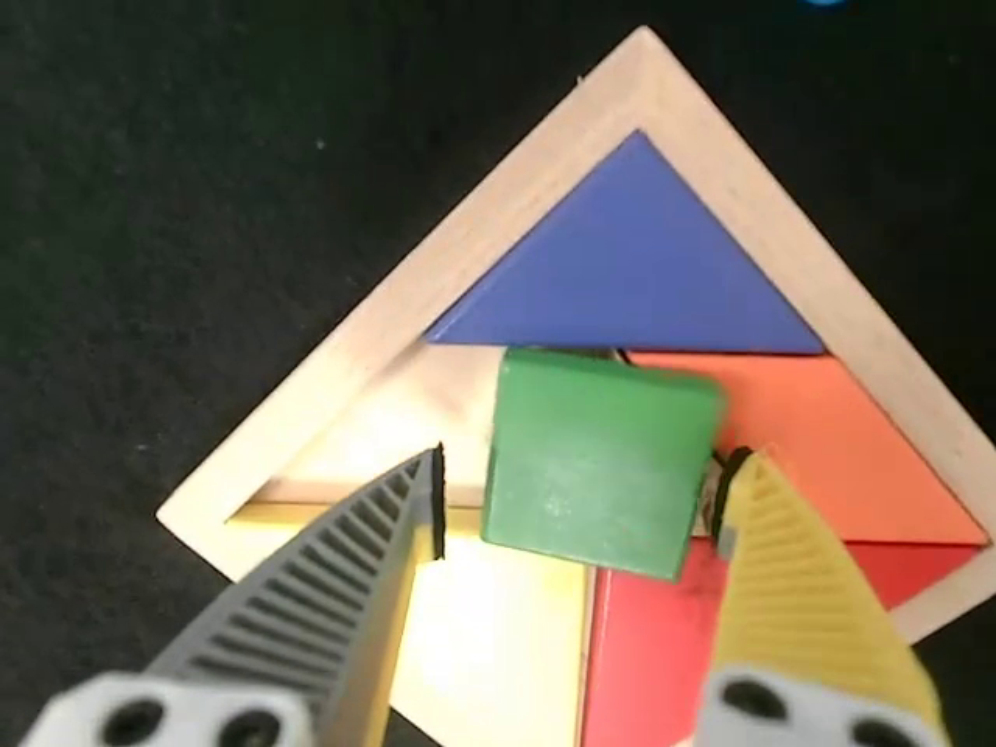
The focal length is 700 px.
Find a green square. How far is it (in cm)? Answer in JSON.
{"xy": [601, 461], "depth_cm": 13.5}
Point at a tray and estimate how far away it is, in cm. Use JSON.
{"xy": [372, 338], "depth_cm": 14.0}
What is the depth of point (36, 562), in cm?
16.7
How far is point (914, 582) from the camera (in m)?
0.14
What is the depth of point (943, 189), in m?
0.12
